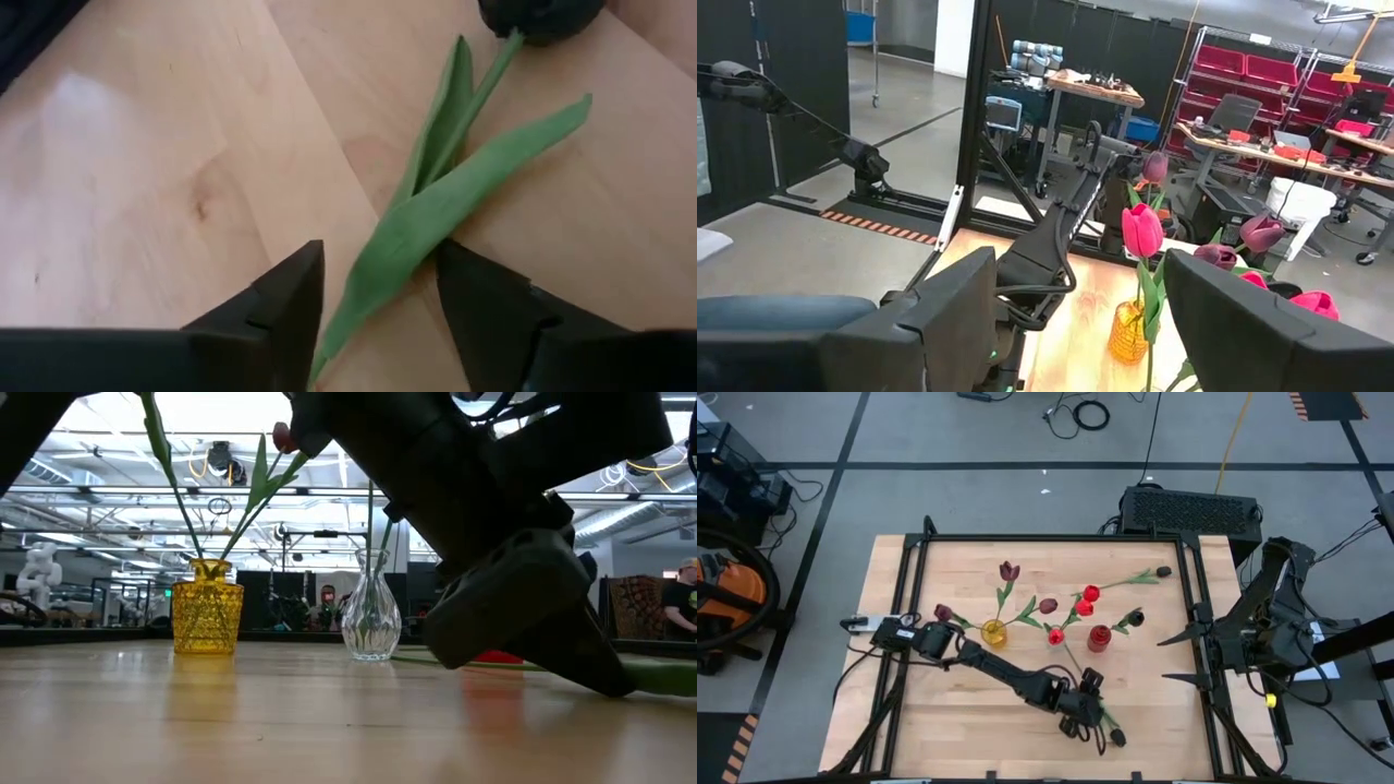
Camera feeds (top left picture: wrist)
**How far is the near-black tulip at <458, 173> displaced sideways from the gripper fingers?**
Right: 18 millimetres.

